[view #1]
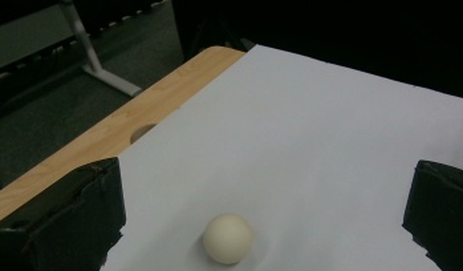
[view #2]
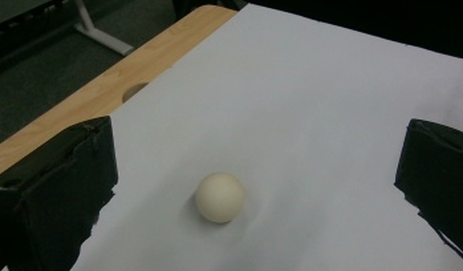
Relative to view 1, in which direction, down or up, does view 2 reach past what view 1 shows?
down
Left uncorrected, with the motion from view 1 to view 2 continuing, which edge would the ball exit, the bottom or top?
top
